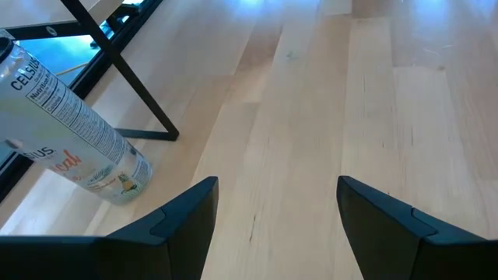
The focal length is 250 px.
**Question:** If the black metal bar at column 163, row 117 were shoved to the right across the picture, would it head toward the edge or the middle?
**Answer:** the middle

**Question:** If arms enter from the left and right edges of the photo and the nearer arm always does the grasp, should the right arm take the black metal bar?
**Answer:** no

